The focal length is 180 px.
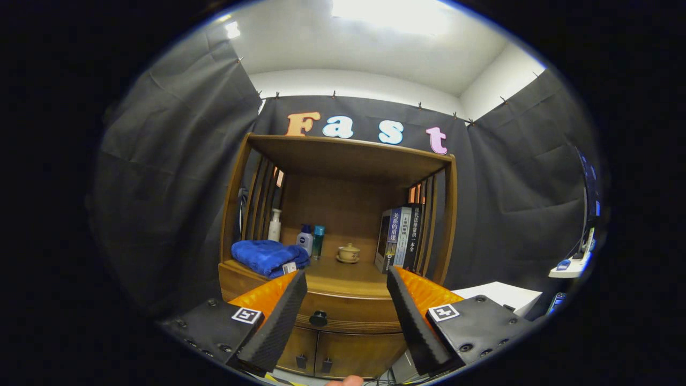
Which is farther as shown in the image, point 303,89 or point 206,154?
point 303,89

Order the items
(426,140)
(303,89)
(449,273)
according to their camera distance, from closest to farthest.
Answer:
(449,273) → (426,140) → (303,89)

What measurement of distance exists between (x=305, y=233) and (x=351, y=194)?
260 millimetres

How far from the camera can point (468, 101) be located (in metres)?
1.579

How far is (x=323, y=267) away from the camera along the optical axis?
20.57 inches

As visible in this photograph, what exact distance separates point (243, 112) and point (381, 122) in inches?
43.04

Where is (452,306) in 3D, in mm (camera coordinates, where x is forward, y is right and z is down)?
(62, 55, 64)

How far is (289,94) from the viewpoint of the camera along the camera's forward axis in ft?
4.550

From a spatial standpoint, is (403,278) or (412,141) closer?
(403,278)

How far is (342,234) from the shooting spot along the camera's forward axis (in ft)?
2.299

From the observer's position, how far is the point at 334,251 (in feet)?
2.259

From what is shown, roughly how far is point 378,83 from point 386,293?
230.6cm

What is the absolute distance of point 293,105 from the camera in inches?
48.77

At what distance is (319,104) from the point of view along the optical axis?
4.094 ft

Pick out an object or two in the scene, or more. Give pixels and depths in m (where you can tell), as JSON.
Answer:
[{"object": "white table", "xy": [504, 295]}, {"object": "white bottle", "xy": [274, 225], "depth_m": 0.604}, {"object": "wooden cabinet", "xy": [343, 268], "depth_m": 0.535}, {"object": "folded blue towel", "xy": [268, 257], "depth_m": 0.348}, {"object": "dark round knob", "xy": [318, 318], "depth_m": 0.283}]

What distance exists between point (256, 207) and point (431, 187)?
0.557 metres

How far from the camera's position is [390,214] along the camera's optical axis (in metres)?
0.536

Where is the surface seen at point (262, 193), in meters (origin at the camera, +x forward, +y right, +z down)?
(0.546, -0.285, -0.027)
